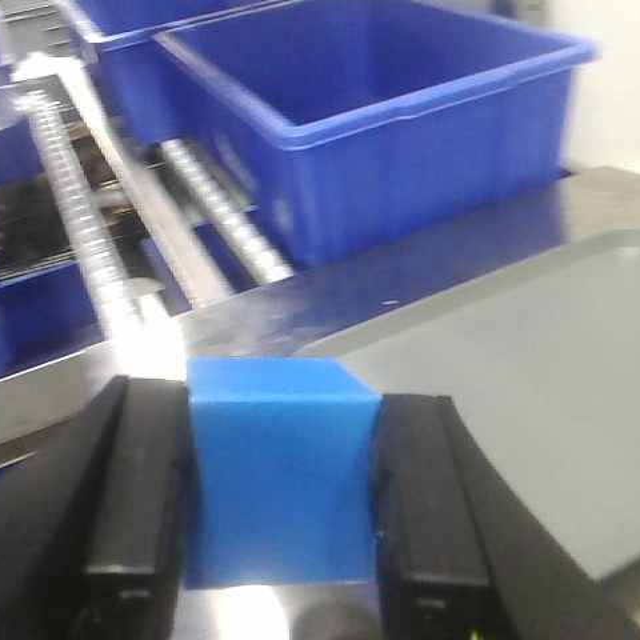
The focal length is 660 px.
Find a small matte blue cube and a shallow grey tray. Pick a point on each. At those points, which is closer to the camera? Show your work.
Small matte blue cube: at (280, 423), depth ≈ 11.4 cm
Shallow grey tray: at (568, 354), depth ≈ 46.1 cm
Compare the depths: 11.4 < 46.1
Closer to the camera: small matte blue cube
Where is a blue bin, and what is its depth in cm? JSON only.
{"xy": [370, 120], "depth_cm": 59.3}
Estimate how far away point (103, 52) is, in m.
0.919
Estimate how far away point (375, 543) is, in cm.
10.7
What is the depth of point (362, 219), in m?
0.653
